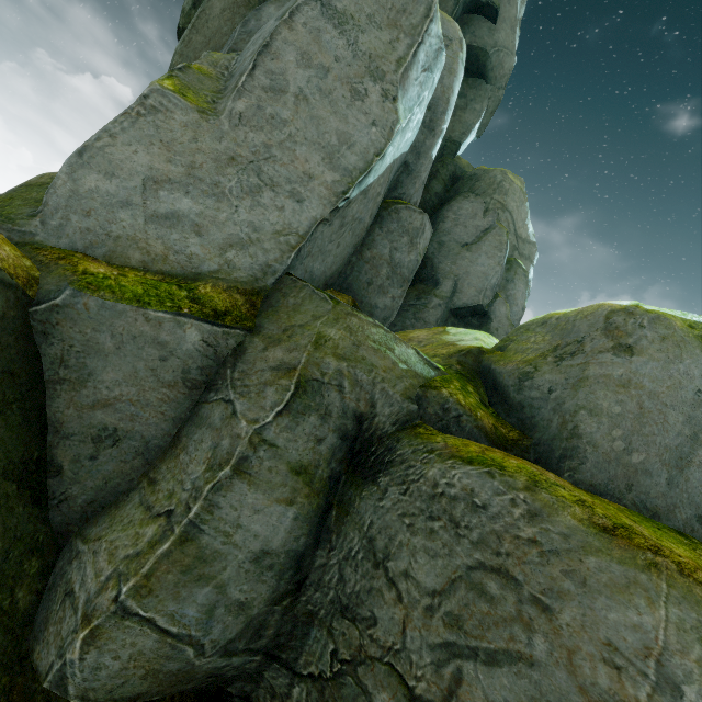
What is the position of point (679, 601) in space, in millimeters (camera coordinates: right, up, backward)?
(2329, -1777, -2488)

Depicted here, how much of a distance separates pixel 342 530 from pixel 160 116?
638cm

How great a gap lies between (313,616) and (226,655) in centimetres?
93

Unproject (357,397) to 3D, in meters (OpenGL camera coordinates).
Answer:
(0.08, -0.58, -4.38)

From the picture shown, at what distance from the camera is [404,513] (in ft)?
12.3

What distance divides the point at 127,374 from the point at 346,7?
727 cm

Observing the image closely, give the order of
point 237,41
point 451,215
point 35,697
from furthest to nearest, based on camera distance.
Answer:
point 451,215 → point 237,41 → point 35,697

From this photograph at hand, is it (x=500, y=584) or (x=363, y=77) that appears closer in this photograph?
(x=500, y=584)

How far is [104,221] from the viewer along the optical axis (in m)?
4.98

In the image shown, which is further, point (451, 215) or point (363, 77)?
point (451, 215)

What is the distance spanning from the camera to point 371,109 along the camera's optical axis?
6449 millimetres

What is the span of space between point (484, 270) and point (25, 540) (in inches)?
438

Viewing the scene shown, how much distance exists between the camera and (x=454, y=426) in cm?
430

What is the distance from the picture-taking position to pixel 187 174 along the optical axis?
537 cm

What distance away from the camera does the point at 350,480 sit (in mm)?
4336

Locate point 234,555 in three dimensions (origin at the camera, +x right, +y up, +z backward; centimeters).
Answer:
(-116, -202, -347)

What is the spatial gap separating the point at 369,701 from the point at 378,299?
7.14 m

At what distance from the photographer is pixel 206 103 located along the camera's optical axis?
5777mm

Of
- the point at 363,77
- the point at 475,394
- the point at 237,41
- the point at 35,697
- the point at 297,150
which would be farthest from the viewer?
the point at 237,41

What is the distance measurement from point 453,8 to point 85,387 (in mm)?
14282

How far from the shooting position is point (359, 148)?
6371 millimetres

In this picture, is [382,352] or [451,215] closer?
[382,352]

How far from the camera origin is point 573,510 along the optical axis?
312 cm
